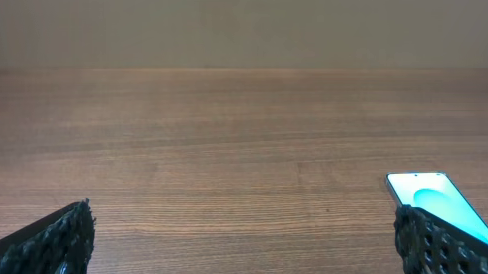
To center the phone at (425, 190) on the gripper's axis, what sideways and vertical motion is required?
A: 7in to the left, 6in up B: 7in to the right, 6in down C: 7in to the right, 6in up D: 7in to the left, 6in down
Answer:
B: 7in to the right, 6in down
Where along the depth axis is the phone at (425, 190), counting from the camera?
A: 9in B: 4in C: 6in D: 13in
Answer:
D: 13in
